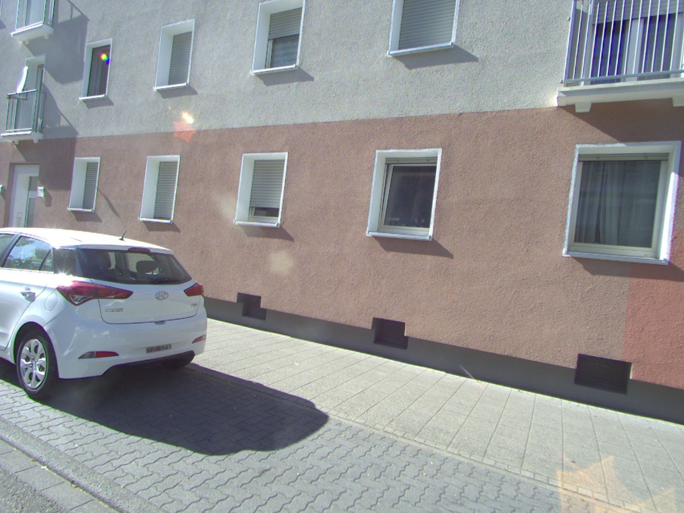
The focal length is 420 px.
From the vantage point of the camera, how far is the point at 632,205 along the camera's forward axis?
5.85 m

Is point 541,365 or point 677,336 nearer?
point 677,336

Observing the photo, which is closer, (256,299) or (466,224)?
(466,224)

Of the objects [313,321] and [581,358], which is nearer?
[581,358]

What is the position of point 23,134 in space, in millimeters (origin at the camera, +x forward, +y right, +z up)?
(11428, -8747, 3212)

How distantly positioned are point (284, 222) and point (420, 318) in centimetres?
296

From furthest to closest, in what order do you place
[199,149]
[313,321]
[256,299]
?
[199,149], [256,299], [313,321]

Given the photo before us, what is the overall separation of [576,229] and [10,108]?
15118 mm

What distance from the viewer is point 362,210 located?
6.95m

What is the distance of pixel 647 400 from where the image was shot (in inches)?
206

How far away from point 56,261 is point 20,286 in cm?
38

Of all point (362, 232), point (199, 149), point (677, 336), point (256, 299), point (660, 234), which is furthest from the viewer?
point (199, 149)

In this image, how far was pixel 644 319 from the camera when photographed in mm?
5190

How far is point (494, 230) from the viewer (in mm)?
6013

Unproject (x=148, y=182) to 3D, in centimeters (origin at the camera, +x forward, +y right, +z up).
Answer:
(960, -443, 164)

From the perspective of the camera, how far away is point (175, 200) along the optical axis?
353 inches

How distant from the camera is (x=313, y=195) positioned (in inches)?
291

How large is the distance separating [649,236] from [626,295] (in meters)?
1.02

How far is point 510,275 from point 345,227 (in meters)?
2.67

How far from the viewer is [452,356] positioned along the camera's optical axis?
248 inches

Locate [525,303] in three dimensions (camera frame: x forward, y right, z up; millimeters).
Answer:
(5766, 2483, -614)

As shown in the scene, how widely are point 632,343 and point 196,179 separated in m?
7.91

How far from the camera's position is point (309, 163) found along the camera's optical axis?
7502 millimetres
